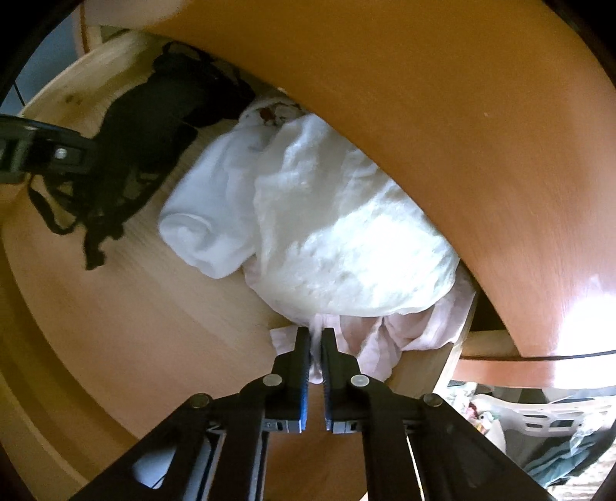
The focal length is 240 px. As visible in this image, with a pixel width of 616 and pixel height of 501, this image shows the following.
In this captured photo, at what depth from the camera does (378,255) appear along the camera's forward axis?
0.304ft

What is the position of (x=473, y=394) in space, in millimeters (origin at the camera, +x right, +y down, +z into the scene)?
(412, 314, 441)

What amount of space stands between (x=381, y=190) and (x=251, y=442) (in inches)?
3.52

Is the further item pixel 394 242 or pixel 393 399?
pixel 394 242

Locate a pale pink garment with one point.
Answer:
[385, 339]

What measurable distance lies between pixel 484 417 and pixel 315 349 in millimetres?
676

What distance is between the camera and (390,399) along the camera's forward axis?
6.0 cm

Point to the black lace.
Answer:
(145, 127)

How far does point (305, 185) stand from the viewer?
91mm

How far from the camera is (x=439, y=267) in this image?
0.312 feet

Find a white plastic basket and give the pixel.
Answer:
[539,416]

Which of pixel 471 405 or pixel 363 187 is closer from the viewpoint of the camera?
pixel 363 187

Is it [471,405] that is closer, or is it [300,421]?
[300,421]

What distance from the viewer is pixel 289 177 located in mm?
90

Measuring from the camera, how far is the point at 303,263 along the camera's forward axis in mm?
99

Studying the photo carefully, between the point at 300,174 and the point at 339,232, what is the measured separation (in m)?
0.03

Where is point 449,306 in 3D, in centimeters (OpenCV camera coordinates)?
(7.5, 1.9, 11.4)

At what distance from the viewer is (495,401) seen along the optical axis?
383mm

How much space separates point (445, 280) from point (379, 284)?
0.111 feet

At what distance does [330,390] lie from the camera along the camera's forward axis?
0.07 m
